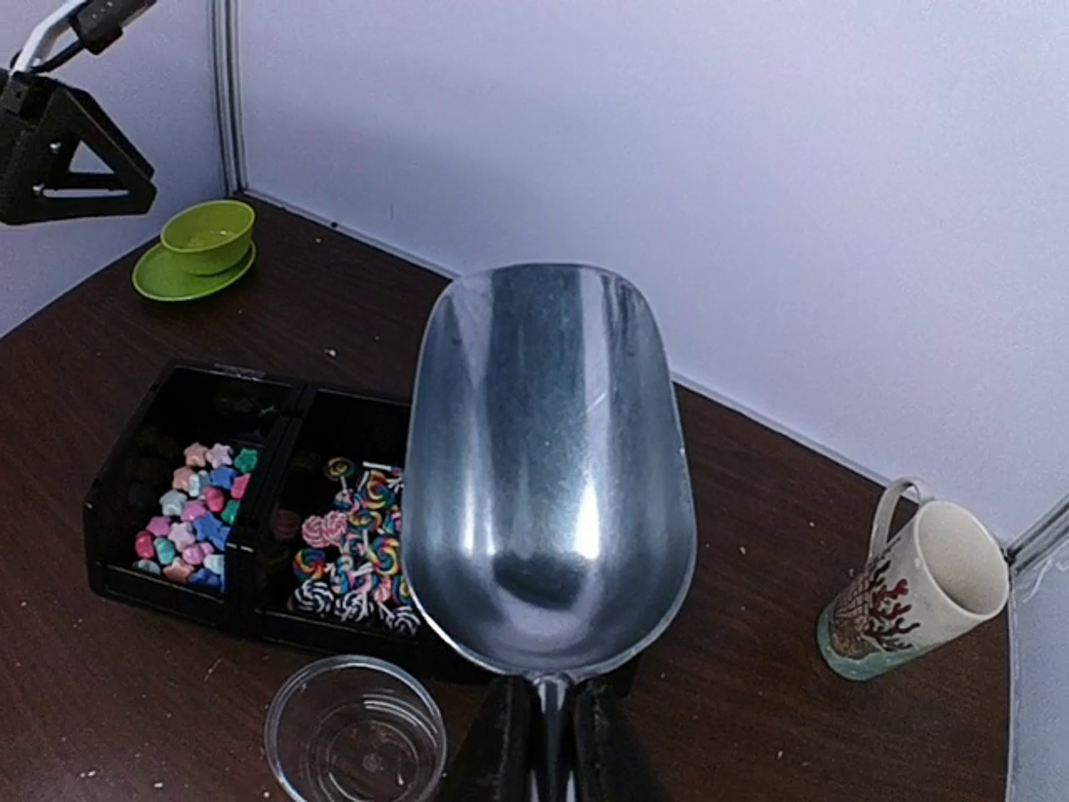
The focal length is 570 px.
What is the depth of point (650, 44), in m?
0.413
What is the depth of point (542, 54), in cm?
45.9
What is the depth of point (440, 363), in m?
0.130
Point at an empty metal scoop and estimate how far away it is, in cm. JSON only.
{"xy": [552, 460], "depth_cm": 12.4}
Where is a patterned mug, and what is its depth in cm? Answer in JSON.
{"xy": [909, 592], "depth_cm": 29.4}
